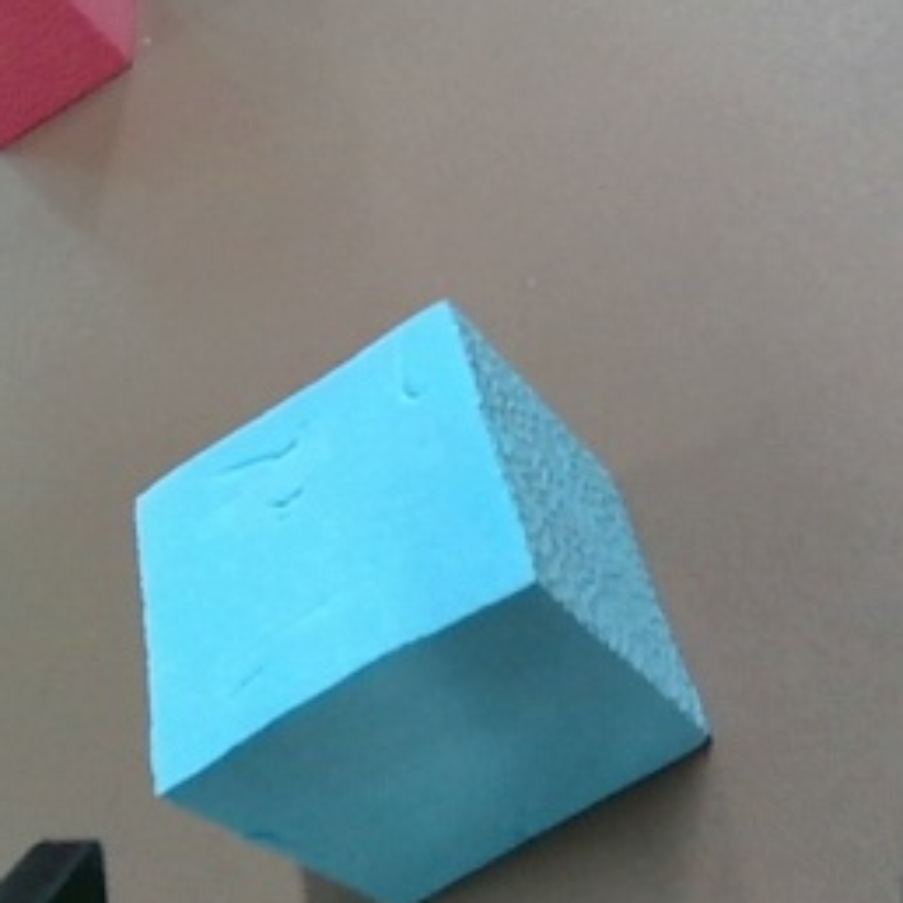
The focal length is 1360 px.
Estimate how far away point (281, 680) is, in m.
0.19
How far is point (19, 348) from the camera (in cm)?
38.6
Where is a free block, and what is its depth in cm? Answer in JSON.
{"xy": [414, 659], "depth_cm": 18.4}
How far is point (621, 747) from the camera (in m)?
0.21
